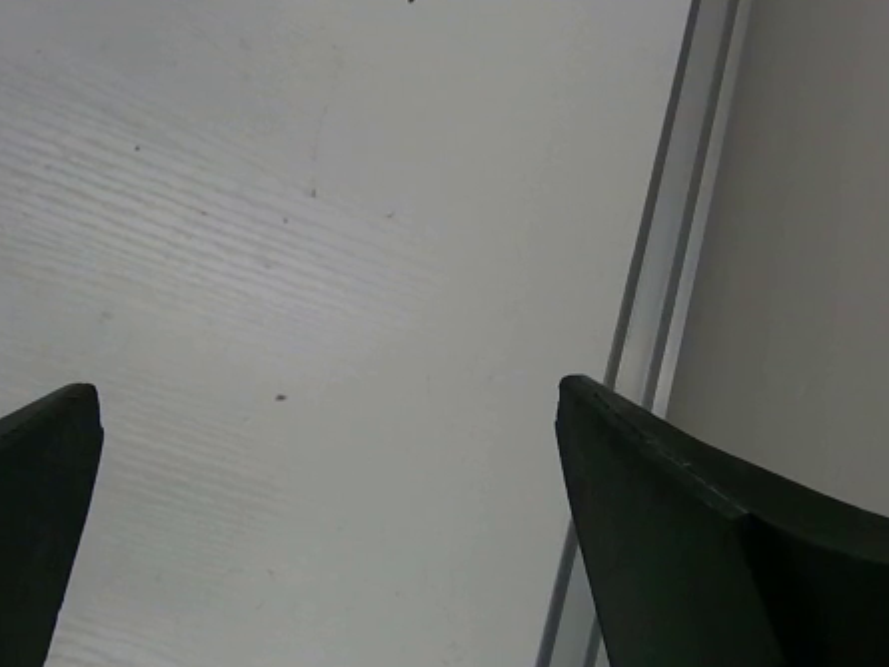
distance left right from fingers to the rail at (672, 310), in inches? Roughly is fine.

right 7 inches

What forward distance along the approach axis separates the fingertips from the rail at (672, 310), in inches? Roughly is fine.

8 inches

